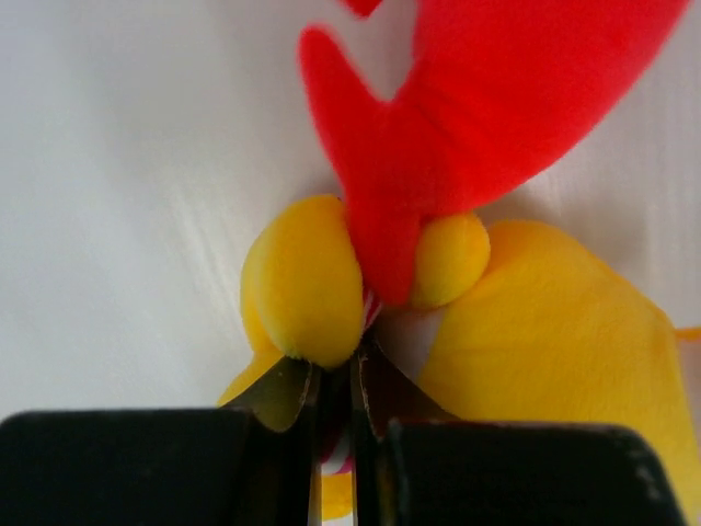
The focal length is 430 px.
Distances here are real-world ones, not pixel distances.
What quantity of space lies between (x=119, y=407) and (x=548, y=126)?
0.796 feet

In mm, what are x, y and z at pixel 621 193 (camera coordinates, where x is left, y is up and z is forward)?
(-94, 25, 147)

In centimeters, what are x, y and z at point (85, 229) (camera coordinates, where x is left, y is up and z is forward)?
(11.9, 1.7, 19.2)

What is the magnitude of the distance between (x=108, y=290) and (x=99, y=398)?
0.07 metres

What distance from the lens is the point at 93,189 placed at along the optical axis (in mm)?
184

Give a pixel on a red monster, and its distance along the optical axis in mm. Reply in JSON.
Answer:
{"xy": [494, 100], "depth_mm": 111}

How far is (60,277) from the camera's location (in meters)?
0.20

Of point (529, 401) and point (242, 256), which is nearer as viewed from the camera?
point (529, 401)

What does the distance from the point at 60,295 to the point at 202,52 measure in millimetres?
139

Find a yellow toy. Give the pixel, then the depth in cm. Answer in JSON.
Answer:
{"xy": [307, 274], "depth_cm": 11.2}

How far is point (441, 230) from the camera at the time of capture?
4.72 inches

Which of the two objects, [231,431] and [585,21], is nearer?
[231,431]

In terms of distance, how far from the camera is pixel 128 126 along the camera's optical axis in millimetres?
170

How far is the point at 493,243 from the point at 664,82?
0.07 meters

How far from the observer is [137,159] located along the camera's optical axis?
0.574 feet

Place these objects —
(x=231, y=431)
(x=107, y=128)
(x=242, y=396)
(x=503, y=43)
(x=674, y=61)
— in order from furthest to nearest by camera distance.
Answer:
(x=107, y=128) > (x=674, y=61) > (x=503, y=43) > (x=242, y=396) > (x=231, y=431)

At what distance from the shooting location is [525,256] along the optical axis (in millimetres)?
129

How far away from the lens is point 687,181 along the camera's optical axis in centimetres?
14.2

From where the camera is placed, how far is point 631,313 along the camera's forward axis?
0.12 metres
